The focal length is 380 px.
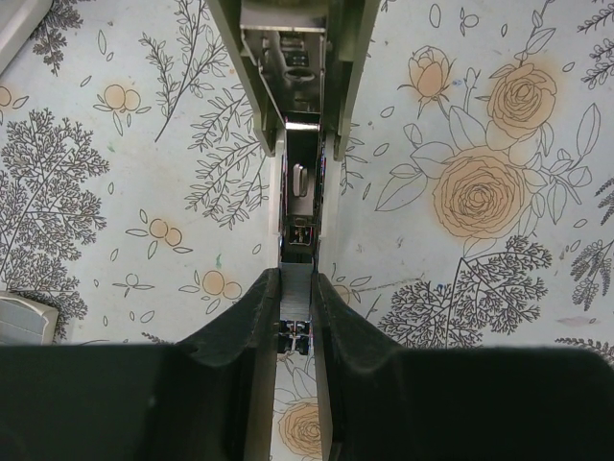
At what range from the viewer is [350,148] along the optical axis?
16.2 cm

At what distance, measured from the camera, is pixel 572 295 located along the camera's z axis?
17.2 cm

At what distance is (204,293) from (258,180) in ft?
0.206

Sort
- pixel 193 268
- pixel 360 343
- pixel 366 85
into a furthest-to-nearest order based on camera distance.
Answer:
pixel 193 268 → pixel 366 85 → pixel 360 343

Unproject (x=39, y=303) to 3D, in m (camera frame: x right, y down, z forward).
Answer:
(-0.130, 0.035, 0.186)

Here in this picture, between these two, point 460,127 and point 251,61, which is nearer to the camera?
point 251,61

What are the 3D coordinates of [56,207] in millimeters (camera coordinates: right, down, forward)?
(-117, -12, 179)

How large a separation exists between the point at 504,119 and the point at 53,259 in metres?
0.219

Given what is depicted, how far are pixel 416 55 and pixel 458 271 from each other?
95 mm

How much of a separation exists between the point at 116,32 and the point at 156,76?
2.4 cm

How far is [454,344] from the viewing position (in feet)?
0.602

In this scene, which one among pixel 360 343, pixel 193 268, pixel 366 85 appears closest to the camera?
pixel 360 343

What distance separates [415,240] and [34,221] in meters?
0.183

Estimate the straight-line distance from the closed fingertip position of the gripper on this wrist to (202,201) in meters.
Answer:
0.059

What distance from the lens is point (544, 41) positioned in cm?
14.5

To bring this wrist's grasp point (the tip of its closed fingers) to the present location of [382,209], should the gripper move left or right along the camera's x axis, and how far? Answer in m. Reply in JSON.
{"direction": "right", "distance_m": 0.038}

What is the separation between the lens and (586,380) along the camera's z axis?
0.105 ft

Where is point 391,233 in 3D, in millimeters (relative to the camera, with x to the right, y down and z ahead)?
(42, 0, 171)

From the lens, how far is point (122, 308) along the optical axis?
19.2 cm

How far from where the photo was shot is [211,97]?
0.525 ft

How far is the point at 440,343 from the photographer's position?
184mm

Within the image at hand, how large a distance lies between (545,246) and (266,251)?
0.126m

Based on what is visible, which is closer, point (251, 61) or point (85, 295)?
point (251, 61)

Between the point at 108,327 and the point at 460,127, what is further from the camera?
the point at 108,327

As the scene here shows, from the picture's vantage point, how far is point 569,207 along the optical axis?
162 millimetres

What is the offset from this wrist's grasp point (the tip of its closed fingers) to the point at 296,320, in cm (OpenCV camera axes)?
(0.0, 1.6, 0.1)

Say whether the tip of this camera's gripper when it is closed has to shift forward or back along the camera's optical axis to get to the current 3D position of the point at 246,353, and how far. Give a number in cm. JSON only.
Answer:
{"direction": "back", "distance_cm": 8.0}
